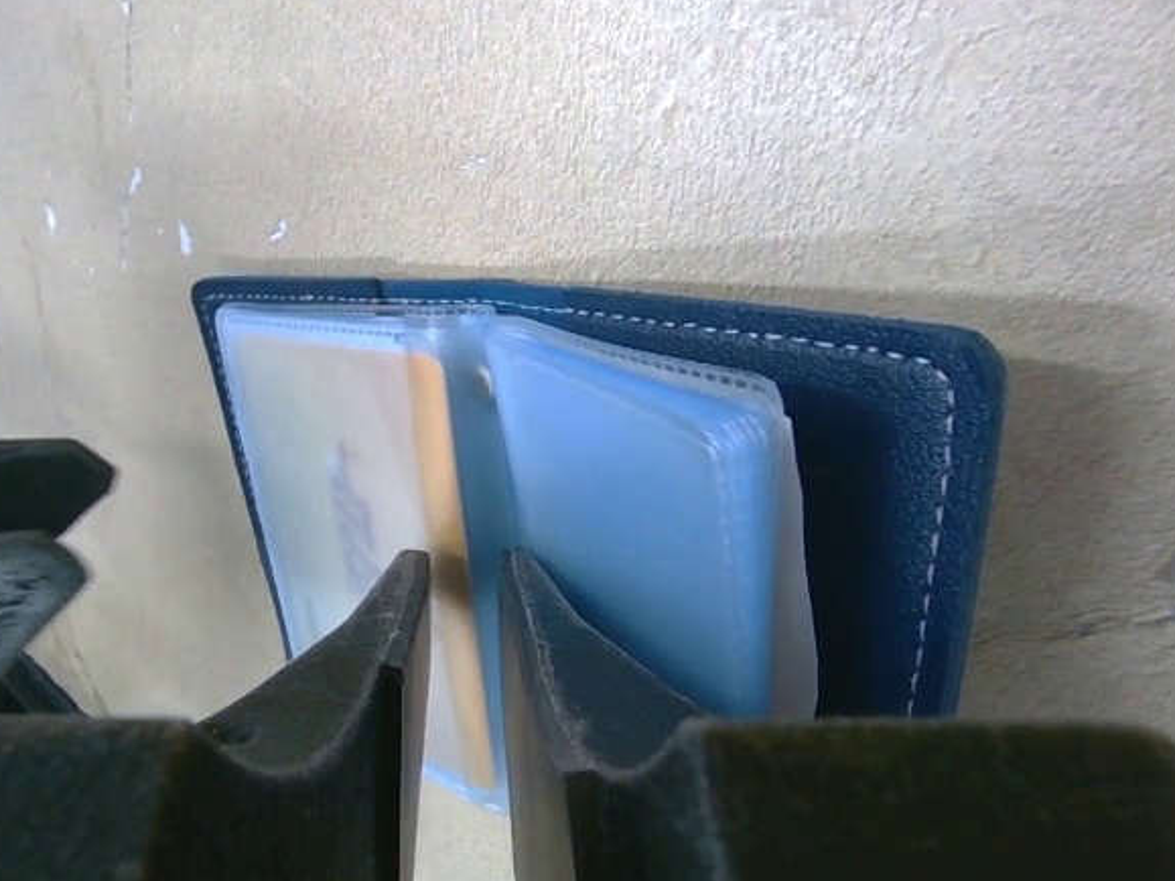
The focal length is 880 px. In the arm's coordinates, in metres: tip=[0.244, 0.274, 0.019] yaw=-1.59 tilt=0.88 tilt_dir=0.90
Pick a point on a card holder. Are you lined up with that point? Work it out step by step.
Card holder: pixel (889, 382)
Where the gripper would land if lowered straight down: (463, 567)
Error right in the image ≈ 0.061 m
Error up in the image ≈ 0.045 m
Image right, in the arm's axes = (cos(yaw), sin(yaw)) = (cos(-1.59), sin(-1.59)) = (-0.019, -1.000)
Image up, in the arm's axes = (-sin(yaw), cos(yaw)) = (1.000, -0.019)
Move = error right · image right + error up · image up = 0.061 · (-0.019, -1.000) + 0.045 · (1.000, -0.019) = (0.044, -0.062) m
New position = tip + move = (0.244, 0.274) + (0.044, -0.062) = (0.288, 0.212) m
Length of the move = √(0.044² + (-0.062)²) = 0.076 m
Lined up (within 0.02 m)? 0.076 ≥ 0.02, so no
